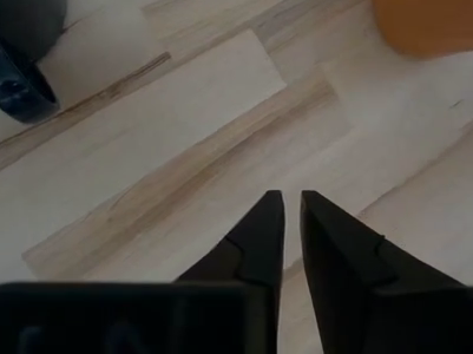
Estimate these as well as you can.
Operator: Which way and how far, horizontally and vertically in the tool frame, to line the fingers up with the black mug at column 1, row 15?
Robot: Move the gripper 10.7 cm to the left and 5.2 cm up.
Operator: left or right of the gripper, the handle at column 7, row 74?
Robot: Left, I think.
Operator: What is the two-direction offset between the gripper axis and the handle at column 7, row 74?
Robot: The sideways and vertical offset from the gripper's axis to the handle at column 7, row 74 is 10.7 cm to the left and 3.1 cm up.
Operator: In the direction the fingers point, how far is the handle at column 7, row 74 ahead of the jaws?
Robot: 5.0 cm from the fingertips.
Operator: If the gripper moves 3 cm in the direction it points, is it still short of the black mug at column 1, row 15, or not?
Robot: yes
